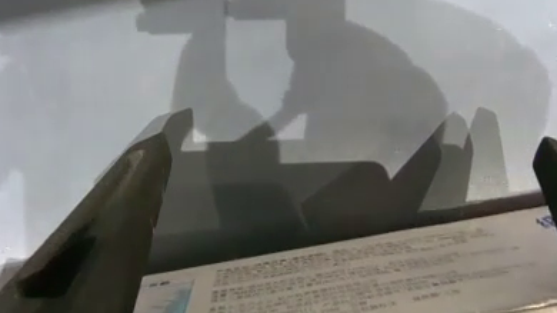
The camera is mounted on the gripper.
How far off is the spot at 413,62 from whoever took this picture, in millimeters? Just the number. 150
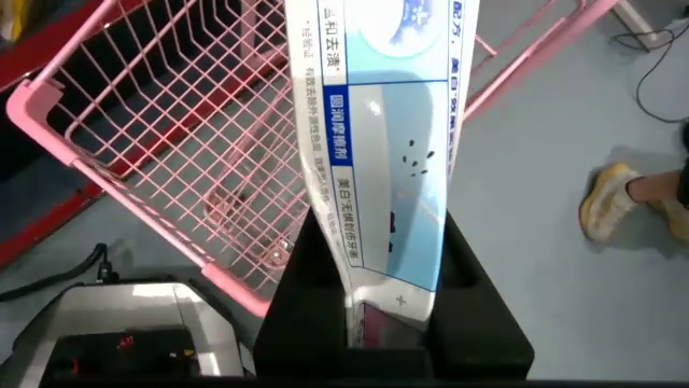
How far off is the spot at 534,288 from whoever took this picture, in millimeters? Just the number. 1157
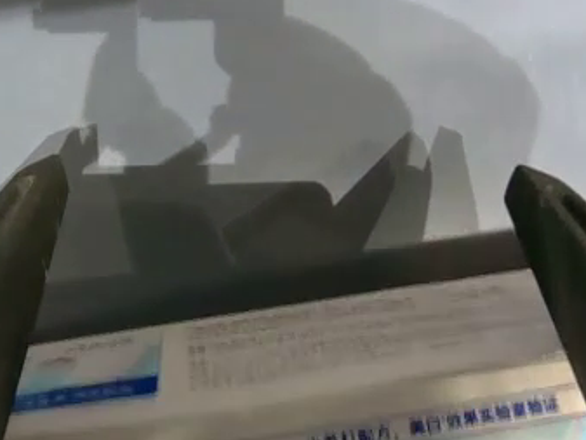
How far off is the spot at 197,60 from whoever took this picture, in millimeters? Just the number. 150
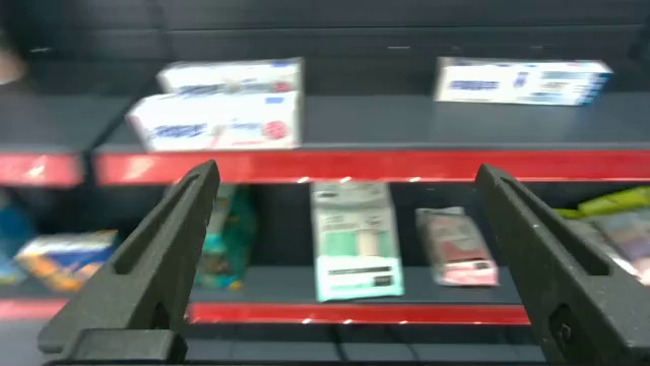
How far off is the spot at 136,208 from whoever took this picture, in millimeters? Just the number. 852
